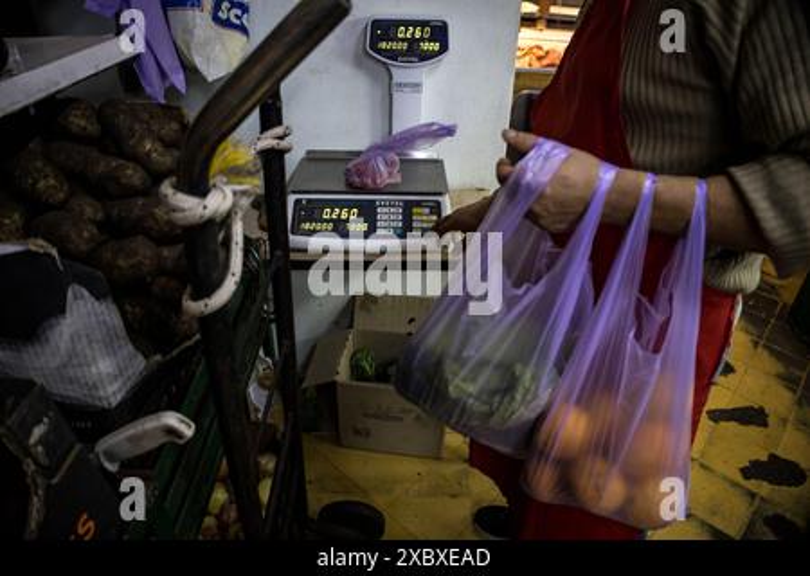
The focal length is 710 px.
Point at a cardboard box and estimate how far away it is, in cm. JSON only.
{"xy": [371, 398], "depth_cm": 184.0}
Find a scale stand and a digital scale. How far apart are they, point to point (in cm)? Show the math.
Scale stand: pixel (407, 60), depth ~ 160.3 cm
Digital scale: pixel (416, 171), depth ~ 162.6 cm
Gap in the image plane ~ 24.8 cm
Depth gap = 162.6 - 160.3 = 2.3 cm
Distance = sqrt(gap in the image plane**2 + depth gap**2) = sqrt(24.8**2 + 2.3**2) = 24.9 cm
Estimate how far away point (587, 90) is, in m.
1.031
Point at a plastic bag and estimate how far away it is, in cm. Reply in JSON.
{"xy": [629, 389], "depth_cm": 98.9}
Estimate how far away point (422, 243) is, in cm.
143.3
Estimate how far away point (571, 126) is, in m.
1.066
